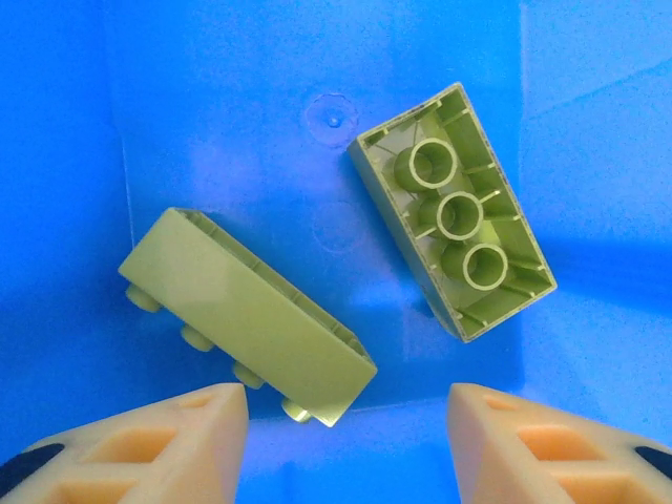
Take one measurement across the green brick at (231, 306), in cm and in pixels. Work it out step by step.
Actual span ≈ 6.3 cm
Endpoints: (143, 238), (352, 401)
Apparent span = √((352 - 143)² + (401 - 238)²) = 265 px
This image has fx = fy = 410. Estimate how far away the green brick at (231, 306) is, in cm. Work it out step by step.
Depth = focal length · actual span / apparent span = 410 · 6.3 / 265 = 9.7 cm
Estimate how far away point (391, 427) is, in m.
0.137
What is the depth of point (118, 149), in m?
0.117
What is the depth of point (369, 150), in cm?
12.0
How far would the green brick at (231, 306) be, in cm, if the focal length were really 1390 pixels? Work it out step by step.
Depth = focal length · actual span / apparent span = 1390 · 6.3 / 265 = 33.0 cm
